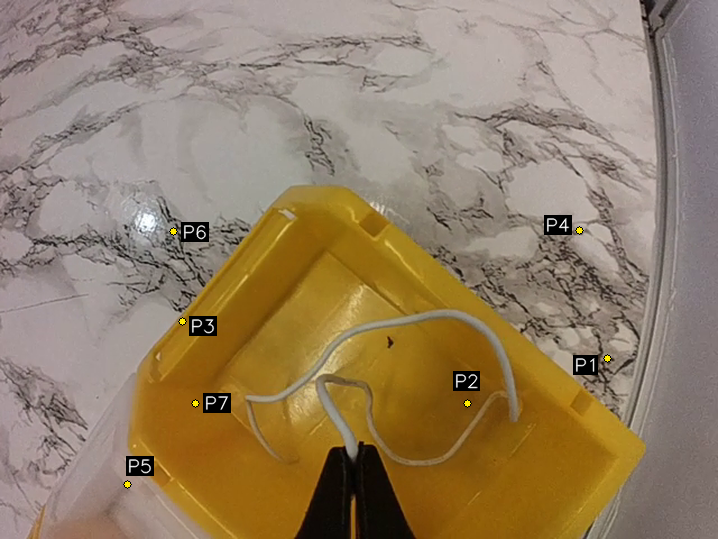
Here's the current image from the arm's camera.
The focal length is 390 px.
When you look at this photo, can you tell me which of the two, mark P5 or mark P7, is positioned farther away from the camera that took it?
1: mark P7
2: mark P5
1
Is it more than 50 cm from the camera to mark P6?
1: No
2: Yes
1
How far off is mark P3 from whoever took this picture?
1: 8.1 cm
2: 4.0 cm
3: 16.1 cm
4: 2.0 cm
3
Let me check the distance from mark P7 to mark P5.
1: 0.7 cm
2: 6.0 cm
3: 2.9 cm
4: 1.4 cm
2
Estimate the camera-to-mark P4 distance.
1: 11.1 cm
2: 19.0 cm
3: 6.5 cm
2
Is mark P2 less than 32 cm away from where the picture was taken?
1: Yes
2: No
1
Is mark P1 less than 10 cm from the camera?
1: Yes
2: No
2
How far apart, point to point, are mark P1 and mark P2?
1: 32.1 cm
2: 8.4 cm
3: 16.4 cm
2
